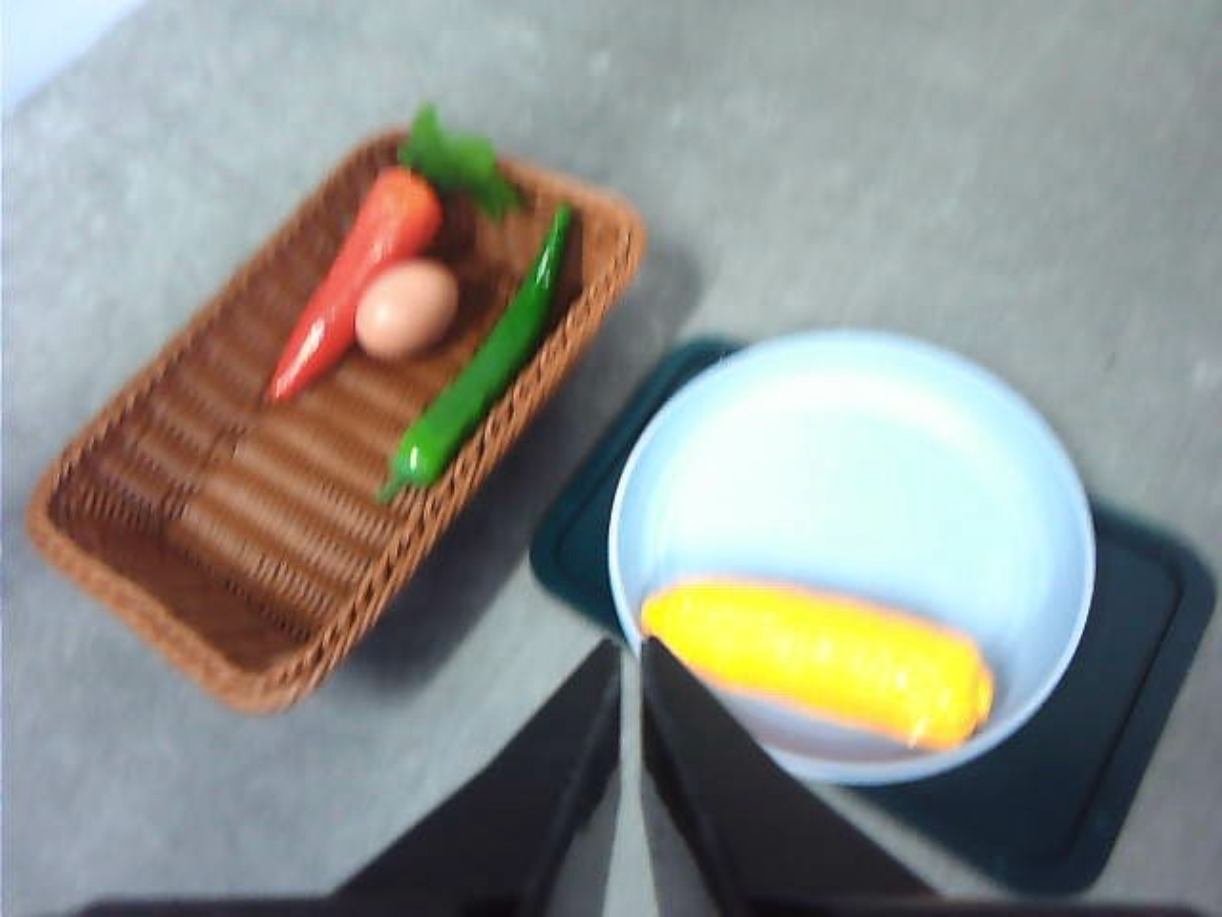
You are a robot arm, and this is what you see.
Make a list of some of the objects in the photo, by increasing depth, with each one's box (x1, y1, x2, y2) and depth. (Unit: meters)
- yellow corn cob: [642, 581, 993, 749], 0.318 m
- dark green tray: [531, 340, 1214, 894], 0.332 m
- green chili pepper: [378, 204, 571, 502], 0.404 m
- light blue bowl: [609, 331, 1094, 783], 0.407 m
- brown egg: [355, 260, 458, 359], 0.443 m
- brown wicker basket: [27, 132, 645, 713], 0.444 m
- red chili pepper: [267, 166, 443, 401], 0.462 m

